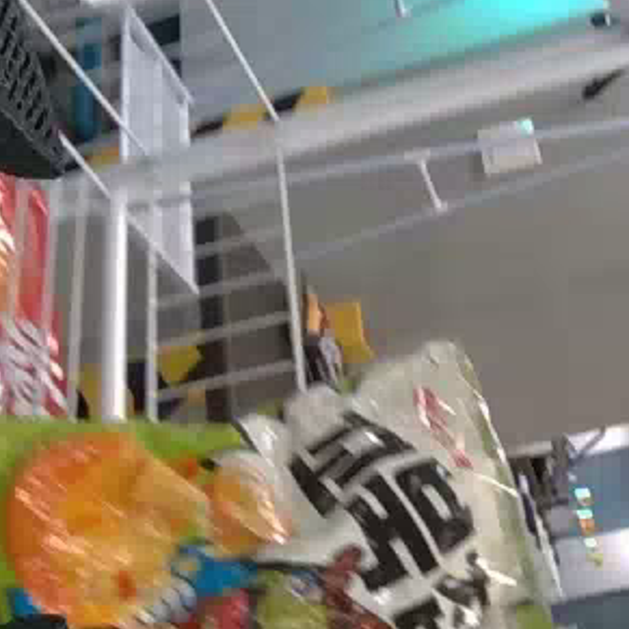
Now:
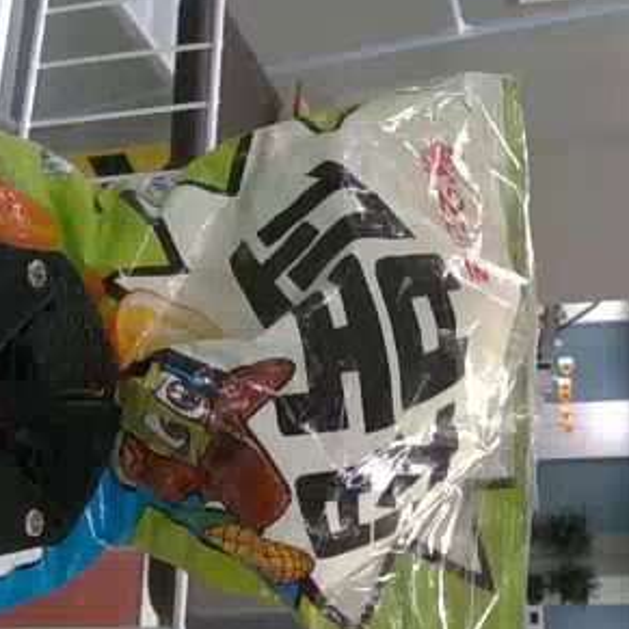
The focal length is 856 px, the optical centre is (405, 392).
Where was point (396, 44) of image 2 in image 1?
[383, 228]
